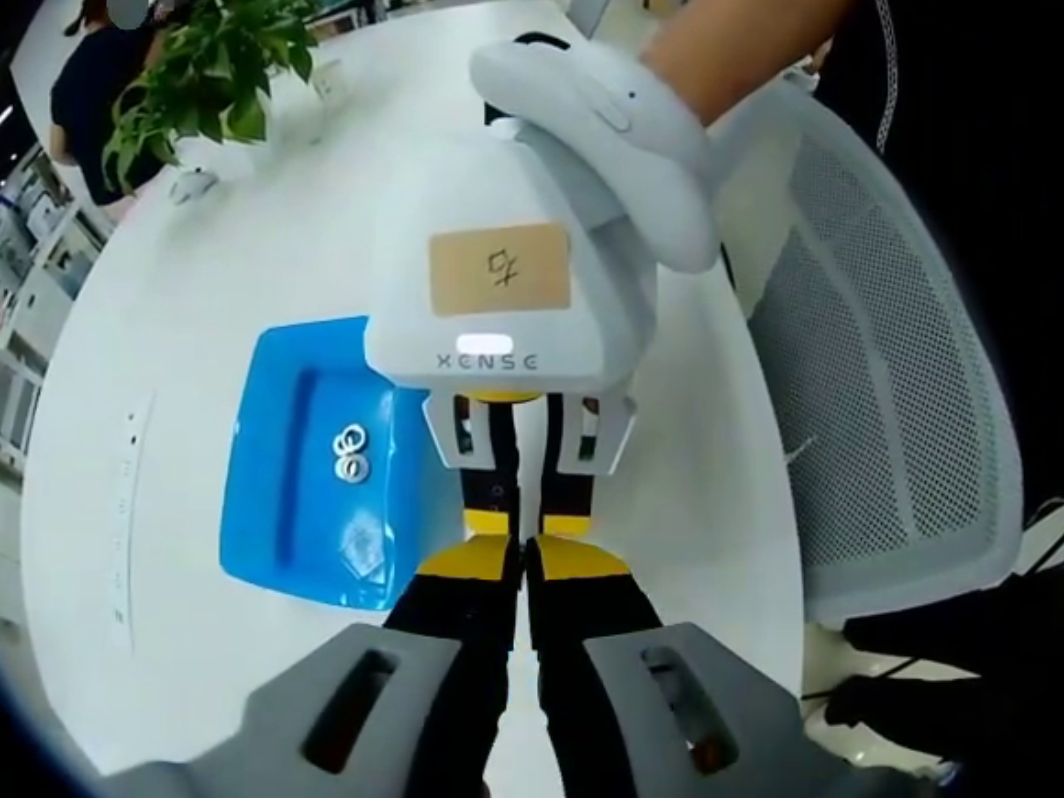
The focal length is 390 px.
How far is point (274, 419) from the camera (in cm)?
23.0
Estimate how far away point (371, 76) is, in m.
0.611
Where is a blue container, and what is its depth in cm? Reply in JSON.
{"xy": [310, 534], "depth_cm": 21.0}
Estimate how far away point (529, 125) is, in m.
0.066
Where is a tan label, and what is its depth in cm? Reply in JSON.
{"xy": [494, 268], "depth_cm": 6.8}
